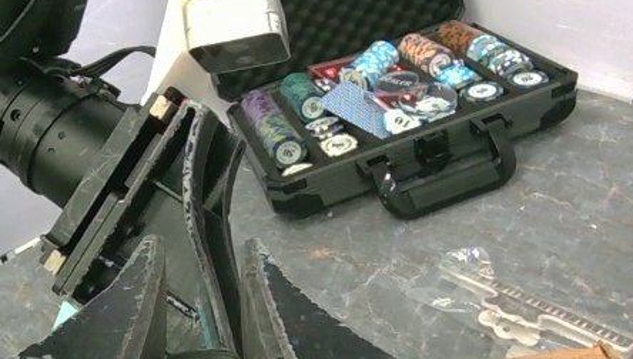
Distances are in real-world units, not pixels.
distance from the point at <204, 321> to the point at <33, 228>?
Approximately 62cm
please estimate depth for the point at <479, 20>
Approximately 85cm
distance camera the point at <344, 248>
Approximately 60cm
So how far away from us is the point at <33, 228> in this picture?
Approximately 77cm
